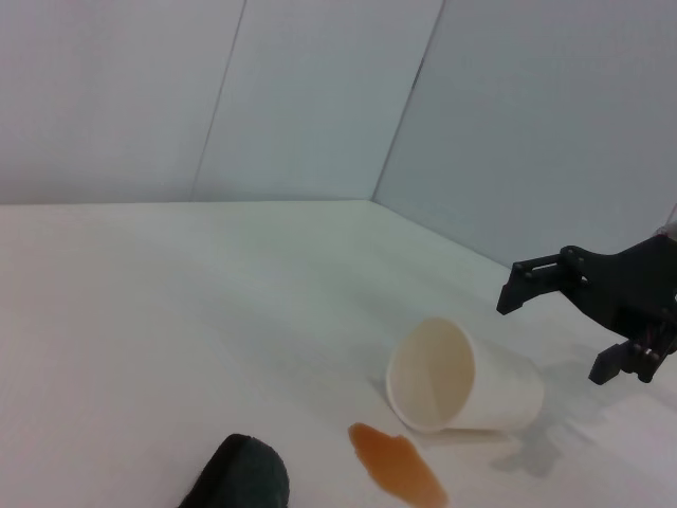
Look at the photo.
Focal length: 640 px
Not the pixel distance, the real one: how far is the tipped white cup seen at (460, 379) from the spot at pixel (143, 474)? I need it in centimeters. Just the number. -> 20.0
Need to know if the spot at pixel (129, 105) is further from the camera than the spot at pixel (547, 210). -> no
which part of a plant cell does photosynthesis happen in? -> the chloroplasts
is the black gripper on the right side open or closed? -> it's open
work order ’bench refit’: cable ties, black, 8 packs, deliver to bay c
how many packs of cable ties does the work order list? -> it lists 8 packs of cable ties.
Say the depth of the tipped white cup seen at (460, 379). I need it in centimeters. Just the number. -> 39.9
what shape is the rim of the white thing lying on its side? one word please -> round
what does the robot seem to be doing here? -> probably reaching for a cup
